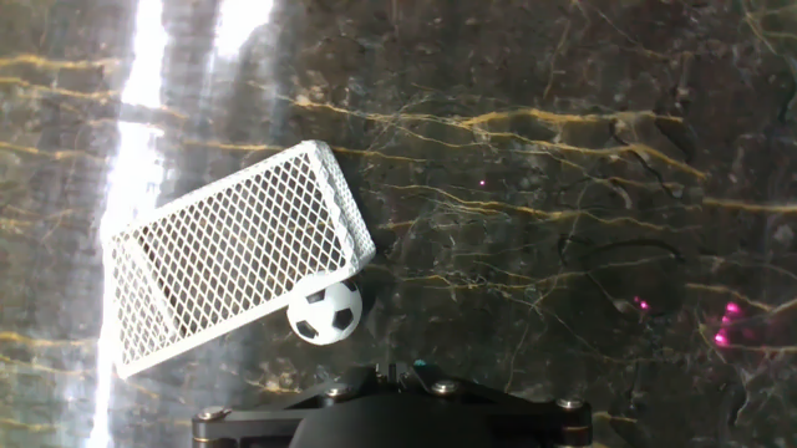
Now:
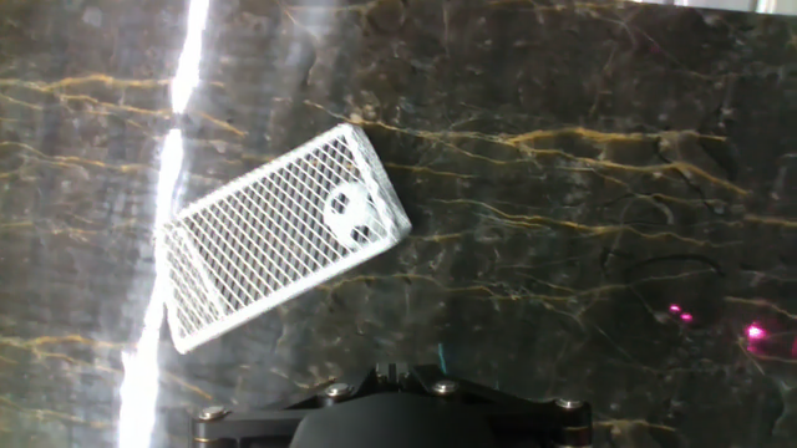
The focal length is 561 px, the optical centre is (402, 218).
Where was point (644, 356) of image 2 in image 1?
[603, 345]
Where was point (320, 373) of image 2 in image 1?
[272, 370]
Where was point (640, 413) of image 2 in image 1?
[602, 405]
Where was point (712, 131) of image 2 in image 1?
[669, 111]
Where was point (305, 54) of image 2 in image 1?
[247, 32]
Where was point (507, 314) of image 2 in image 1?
[464, 303]
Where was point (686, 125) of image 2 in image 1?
[643, 105]
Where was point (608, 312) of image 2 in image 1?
[566, 300]
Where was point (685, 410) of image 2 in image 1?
[647, 400]
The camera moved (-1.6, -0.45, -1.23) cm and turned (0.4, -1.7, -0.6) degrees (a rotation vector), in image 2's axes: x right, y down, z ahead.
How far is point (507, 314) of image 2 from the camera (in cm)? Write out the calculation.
In image 1: (464, 303)
Lens distortion: small
Corrected for the turn = (464, 303) rotated by (-0.4, 1.7, 0.6) degrees = (480, 308)
Shift in x = 480 - 507 = -27 px
Pixels from centre = 480 - 402 = 78 px
Depth = (focal length × move right - pixels from centre × move ahead) / shift = (561 × (-1.6) - 78 × (-1.23)) / (-27) = (-897.6 - (-95.94)) / (-27) = -801.66 / (-27) = 29.7 cm
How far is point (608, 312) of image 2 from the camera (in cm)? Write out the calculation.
In image 1: (566, 300)
Lens distortion: small
Corrected for the turn = (566, 300) rotated by (-0.4, 1.7, 0.6) degrees = (584, 307)
Shift in x = 584 - 608 = -24 px
Pixels from centre = 584 - 402 = 182 px
Depth = (focal length × move right - pixels from centre × move ahead) / shift = (561 × (-1.6) - 182 × (-1.23)) / (-24) = (-897.6 - (-223.86)) / (-24) = -673.74 / (-24) = 28.1 cm
